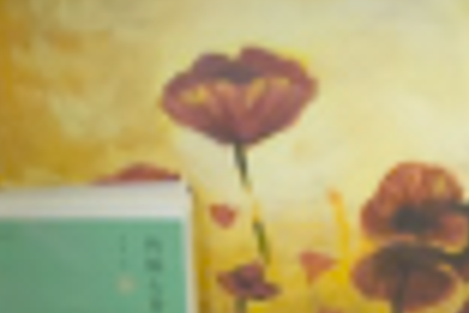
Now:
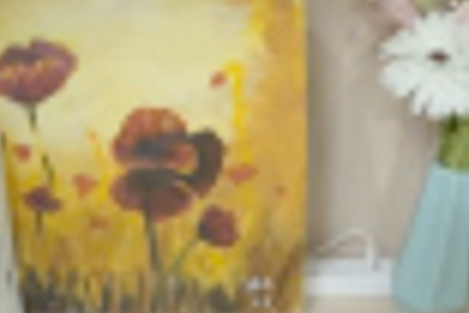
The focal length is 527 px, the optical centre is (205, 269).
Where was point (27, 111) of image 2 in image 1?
[232, 155]
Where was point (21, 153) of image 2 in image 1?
[221, 216]
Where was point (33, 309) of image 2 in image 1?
out of view
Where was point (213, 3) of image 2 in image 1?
out of view
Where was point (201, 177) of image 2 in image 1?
out of view
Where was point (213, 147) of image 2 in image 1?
out of view
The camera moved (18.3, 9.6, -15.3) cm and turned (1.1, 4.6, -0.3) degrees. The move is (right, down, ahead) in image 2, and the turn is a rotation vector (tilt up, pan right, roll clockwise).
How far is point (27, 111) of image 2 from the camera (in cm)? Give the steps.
Match in image 1: (232, 155)
Lens distortion: too large to triangulate
Estimated depth ≈ 53.1 cm
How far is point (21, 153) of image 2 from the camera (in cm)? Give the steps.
Match in image 1: (221, 216)
Lens distortion: too large to triangulate
Estimated depth ≈ 55.0 cm
